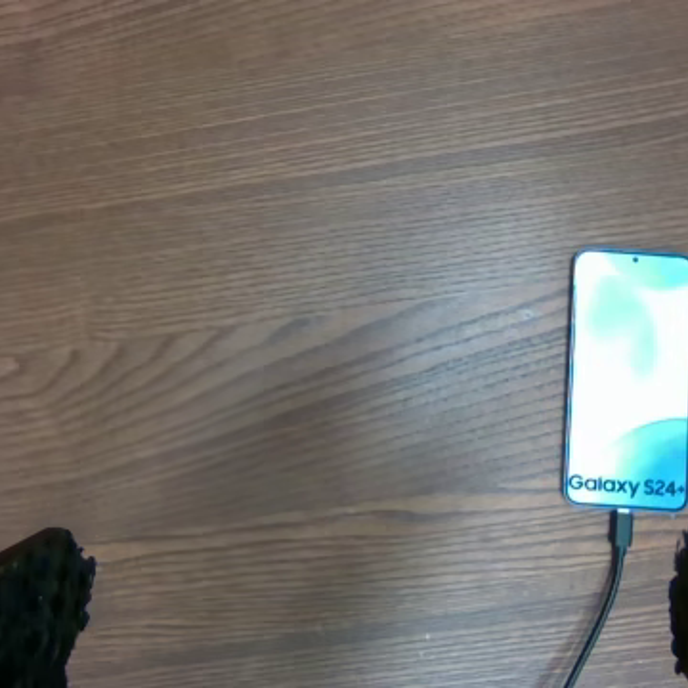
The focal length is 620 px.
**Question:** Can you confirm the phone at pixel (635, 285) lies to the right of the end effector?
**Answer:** yes

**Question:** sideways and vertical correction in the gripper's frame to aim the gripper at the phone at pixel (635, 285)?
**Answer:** right 15.4 centimeters; down 6.5 centimeters

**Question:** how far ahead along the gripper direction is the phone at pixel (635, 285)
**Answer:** about 29.3 centimeters

